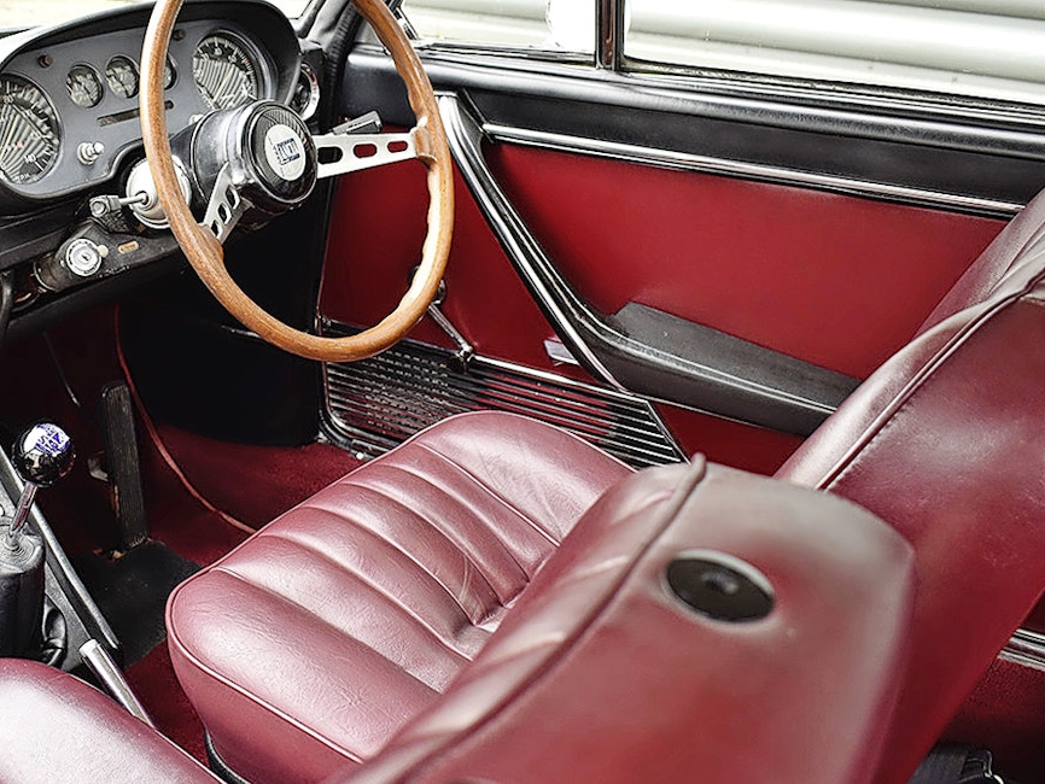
3D dist the red leather seat at (377, 591) to the chrome trim strip at (749, 170) ... 0.57 m.
nearer the camera, the chrome trim strip at (749, 170) or the red leather seat at (377, 591) ... The red leather seat.
